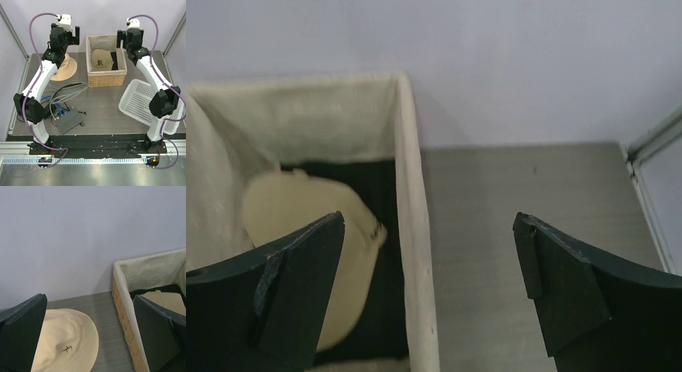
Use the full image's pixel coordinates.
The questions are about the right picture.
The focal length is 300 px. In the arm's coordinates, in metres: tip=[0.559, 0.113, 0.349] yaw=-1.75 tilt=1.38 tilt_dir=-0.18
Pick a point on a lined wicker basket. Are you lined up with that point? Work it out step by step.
Lined wicker basket: pixel (415, 232)
Where the gripper would land, going straight down: (429, 279)
Offset right in the image ~ -0.015 m
Offset up in the image ~ 0.041 m
Image right, in the arm's axes = (cos(yaw), sin(yaw)) = (cos(-1.75), sin(-1.75)) = (-0.178, -0.984)
Image up, in the arm's axes = (-sin(yaw), cos(yaw)) = (0.984, -0.178)
Move = offset right * image right + offset up * image up = -0.015 * (-0.178, -0.984) + 0.041 * (0.984, -0.178) = (0.043, 0.007) m
New position = tip + move = (0.559, 0.113) + (0.043, 0.007) = (0.602, 0.120) m
Length of the move = sqrt(0.043**2 + 0.007**2) = 0.044 m
Lined up (within 0.02 m)? 0.044 >= 0.02, so no
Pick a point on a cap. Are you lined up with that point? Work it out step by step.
Cap: pixel (294, 209)
Where the gripper would land, going straight down: (429, 279)
Offset right in the image ~ -0.156 m
Offset up in the image ~ 0.088 m
Image right, in the arm's axes = (cos(yaw), sin(yaw)) = (cos(-1.75), sin(-1.75)) = (-0.178, -0.984)
Image up, in the arm's axes = (-sin(yaw), cos(yaw)) = (0.984, -0.178)
Move = offset right * image right + offset up * image up = -0.156 * (-0.178, -0.984) + 0.088 * (0.984, -0.178) = (0.114, 0.138) m
New position = tip + move = (0.559, 0.113) + (0.114, 0.138) = (0.673, 0.251) m
Length of the move = sqrt(0.114**2 + 0.138**2) = 0.179 m
Lined up (within 0.02 m)? 0.179 >= 0.02, so no
